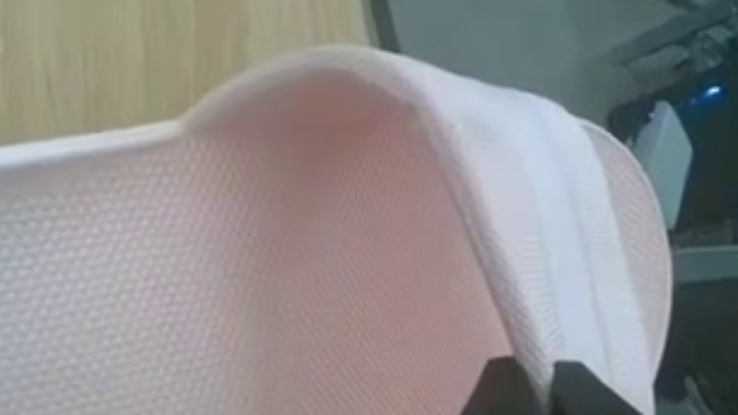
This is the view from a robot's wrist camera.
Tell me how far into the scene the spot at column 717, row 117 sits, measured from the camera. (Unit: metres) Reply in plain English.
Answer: The camera sees the spot at column 717, row 117 at a depth of 2.542 metres.
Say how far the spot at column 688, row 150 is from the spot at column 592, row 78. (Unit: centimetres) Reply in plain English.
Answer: The Euclidean distance from the spot at column 688, row 150 to the spot at column 592, row 78 measures 158.3 centimetres.
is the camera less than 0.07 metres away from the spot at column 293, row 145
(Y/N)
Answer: N
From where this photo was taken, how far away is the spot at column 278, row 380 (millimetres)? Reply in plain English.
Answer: The spot at column 278, row 380 is at a depth of 161 millimetres.
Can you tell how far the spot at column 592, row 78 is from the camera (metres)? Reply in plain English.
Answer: Relative to the camera, the spot at column 592, row 78 sits at a depth of 2.708 metres.
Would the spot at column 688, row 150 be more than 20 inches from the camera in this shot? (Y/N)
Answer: Y
